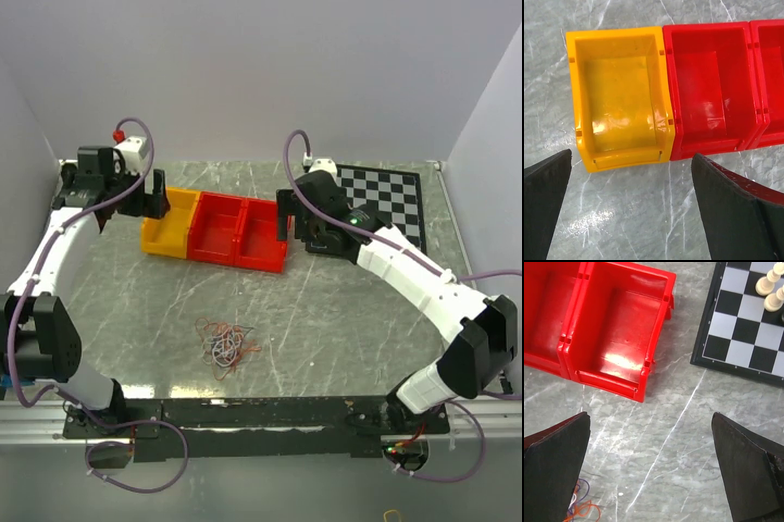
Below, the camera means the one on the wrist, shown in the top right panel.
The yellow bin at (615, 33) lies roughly 17.9 cm from the fingertips.
